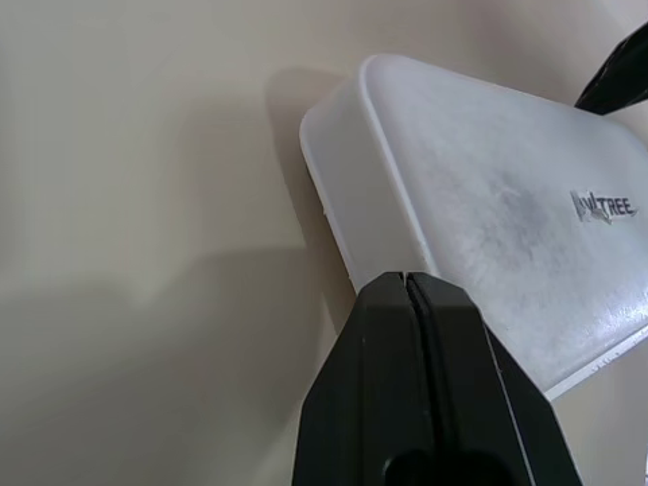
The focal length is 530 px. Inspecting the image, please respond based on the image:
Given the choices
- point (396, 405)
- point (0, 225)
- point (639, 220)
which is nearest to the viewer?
point (396, 405)

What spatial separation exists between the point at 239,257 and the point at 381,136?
41 mm

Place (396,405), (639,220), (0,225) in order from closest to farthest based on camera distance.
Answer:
(396,405)
(0,225)
(639,220)

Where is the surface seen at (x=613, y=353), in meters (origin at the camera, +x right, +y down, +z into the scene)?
(0.075, 0.029, 0.131)

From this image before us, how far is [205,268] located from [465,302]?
0.059 m

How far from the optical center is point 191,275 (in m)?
0.111

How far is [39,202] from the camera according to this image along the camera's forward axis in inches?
3.88

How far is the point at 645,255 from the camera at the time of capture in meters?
0.171

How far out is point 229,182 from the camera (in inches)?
4.96

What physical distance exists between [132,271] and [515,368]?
7.2 centimetres

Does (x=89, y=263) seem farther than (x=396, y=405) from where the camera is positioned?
Yes

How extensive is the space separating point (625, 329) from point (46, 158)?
0.144 m

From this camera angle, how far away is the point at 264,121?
0.139 meters

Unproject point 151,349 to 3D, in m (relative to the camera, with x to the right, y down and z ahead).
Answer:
(-0.032, 0.020, 0.100)

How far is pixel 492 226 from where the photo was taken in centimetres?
11.8

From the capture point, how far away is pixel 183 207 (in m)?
0.116

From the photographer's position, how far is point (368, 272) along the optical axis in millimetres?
113

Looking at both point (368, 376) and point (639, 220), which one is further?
point (639, 220)

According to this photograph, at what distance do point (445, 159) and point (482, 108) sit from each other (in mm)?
31

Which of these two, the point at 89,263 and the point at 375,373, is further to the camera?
the point at 89,263

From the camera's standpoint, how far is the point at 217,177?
0.408 ft

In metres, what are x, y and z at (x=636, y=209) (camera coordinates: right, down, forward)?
(0.113, -0.012, 0.183)
